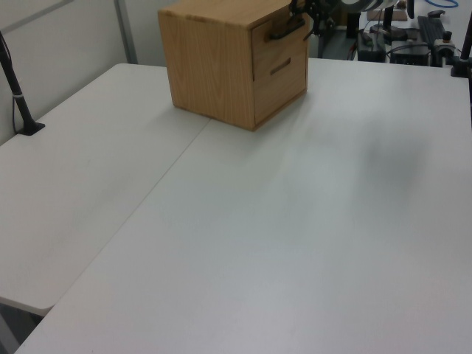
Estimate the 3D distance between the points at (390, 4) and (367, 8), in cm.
9.0
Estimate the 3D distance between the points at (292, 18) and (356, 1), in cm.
30.6
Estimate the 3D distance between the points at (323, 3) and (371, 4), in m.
0.201
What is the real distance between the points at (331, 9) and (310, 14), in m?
0.072
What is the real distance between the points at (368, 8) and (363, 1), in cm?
3.5
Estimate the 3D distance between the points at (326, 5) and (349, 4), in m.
0.173
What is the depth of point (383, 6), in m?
1.095
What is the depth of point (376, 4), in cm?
105.9
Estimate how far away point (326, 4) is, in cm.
120.9
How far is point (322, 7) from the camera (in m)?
1.221
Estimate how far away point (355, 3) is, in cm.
104.0
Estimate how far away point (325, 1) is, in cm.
120.5
